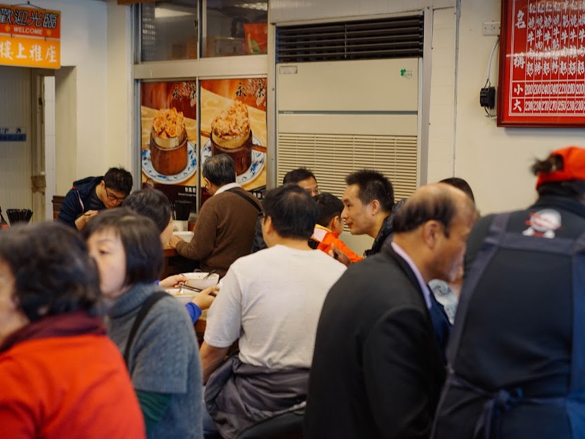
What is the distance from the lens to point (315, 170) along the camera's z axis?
6.20 m

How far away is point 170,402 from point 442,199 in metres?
0.94

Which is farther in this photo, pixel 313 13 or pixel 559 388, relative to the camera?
pixel 313 13

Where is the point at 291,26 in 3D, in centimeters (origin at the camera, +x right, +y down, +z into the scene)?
(-1, -156, 617)

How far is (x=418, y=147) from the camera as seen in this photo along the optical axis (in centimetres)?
554

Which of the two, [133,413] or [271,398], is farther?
[271,398]

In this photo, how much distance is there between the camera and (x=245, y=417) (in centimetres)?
301

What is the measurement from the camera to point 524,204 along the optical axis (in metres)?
5.10

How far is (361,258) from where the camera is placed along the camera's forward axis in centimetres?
462

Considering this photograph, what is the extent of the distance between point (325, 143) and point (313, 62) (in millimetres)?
649

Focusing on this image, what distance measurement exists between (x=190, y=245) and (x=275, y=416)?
227cm

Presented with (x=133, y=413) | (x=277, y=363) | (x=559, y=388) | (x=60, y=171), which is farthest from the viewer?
(x=60, y=171)

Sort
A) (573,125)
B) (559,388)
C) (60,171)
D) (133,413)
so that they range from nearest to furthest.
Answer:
(133,413), (559,388), (573,125), (60,171)

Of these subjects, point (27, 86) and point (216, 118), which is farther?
point (27, 86)

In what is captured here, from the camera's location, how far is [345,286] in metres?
2.17

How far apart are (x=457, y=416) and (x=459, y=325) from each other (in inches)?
9.4

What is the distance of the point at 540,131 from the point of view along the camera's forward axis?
5002 millimetres

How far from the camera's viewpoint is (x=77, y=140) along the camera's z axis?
7.41 m

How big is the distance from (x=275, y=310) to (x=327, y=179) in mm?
3320

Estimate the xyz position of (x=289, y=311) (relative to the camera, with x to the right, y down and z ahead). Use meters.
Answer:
(-0.01, 0.35, 2.93)

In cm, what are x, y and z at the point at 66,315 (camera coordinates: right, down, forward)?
(-44, 19, 150)

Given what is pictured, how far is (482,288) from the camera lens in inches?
80.1

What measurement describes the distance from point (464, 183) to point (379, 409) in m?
2.34
